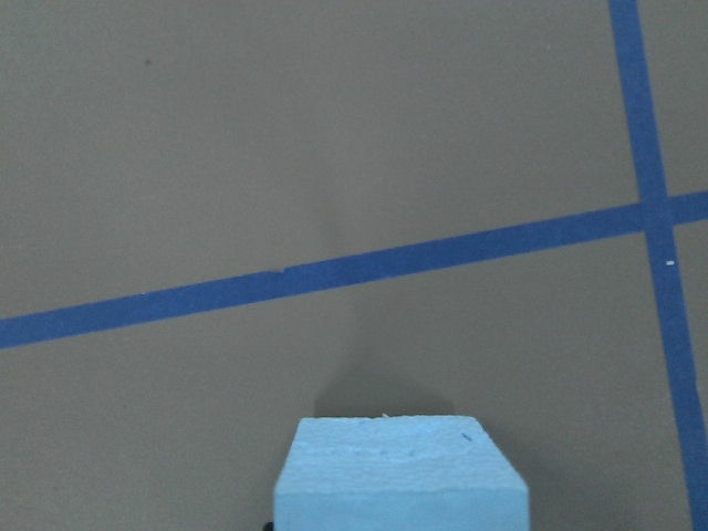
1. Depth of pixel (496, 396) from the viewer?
18.1 centimeters
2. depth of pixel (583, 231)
18.0 centimeters
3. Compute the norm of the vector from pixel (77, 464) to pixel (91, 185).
9.8 centimeters
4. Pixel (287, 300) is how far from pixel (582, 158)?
11.5 centimeters
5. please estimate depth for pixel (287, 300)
17.9 centimeters
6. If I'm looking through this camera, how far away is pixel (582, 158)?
18.0 centimeters
